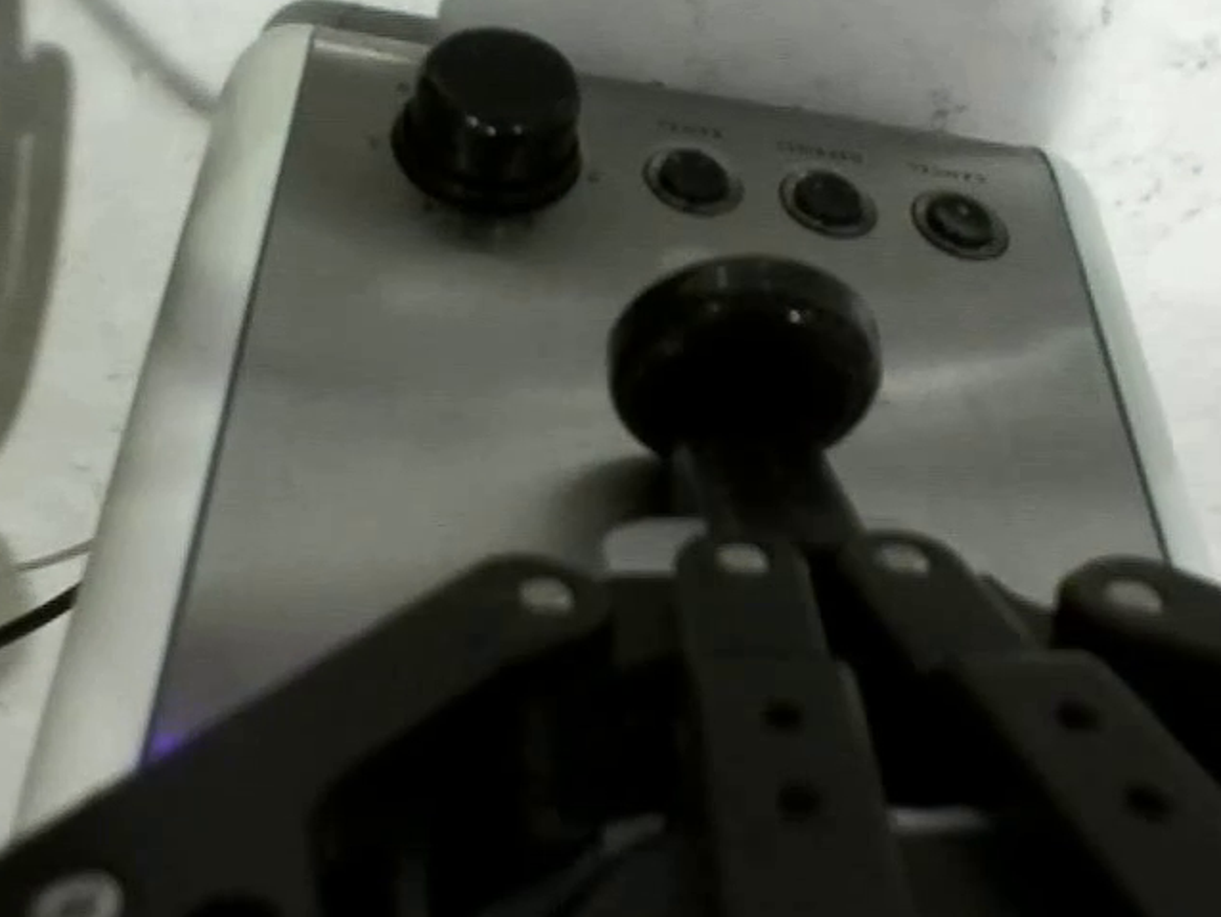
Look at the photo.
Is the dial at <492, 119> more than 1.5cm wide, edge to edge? yes
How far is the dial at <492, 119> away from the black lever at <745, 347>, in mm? 62mm
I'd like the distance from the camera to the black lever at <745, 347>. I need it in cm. 16.3cm
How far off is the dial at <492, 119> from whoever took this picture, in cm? 20.6cm
